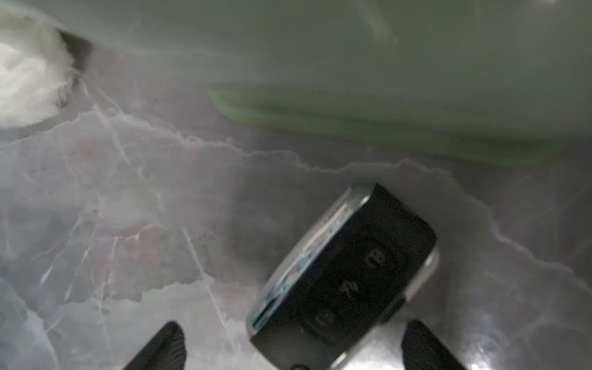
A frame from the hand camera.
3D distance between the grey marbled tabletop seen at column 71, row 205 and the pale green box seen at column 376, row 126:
5.4 in
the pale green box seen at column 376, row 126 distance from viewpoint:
4.0 in
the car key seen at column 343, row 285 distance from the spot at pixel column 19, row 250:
6.3 in
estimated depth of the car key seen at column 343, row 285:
3.6 in
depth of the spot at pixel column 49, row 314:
5.7 in
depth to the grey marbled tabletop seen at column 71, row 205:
5.3 in
